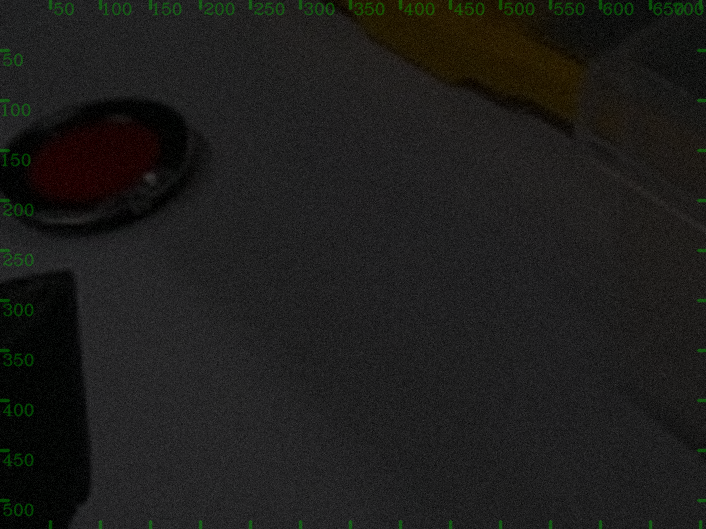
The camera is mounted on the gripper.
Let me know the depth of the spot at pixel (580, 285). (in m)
About 0.266 m.
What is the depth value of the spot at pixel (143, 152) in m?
About 0.322 m.
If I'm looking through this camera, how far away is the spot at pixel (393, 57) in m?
About 0.362 m.
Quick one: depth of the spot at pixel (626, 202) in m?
About 0.182 m.
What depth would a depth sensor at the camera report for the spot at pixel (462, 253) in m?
About 0.281 m.
